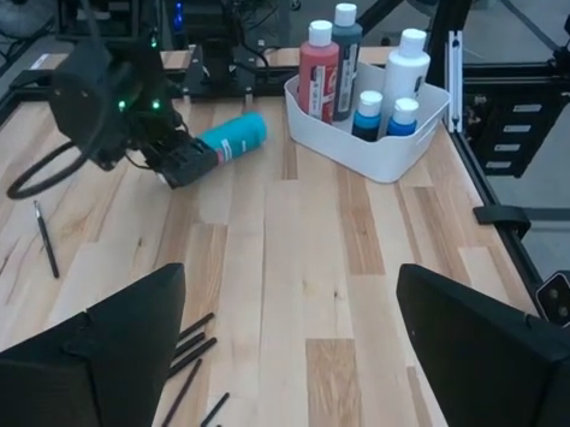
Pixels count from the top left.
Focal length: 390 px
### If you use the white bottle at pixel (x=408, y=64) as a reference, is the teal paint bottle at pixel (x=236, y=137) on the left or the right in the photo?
left

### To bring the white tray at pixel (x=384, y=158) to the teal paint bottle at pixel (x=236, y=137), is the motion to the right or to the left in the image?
left

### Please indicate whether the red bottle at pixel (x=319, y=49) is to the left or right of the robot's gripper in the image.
right

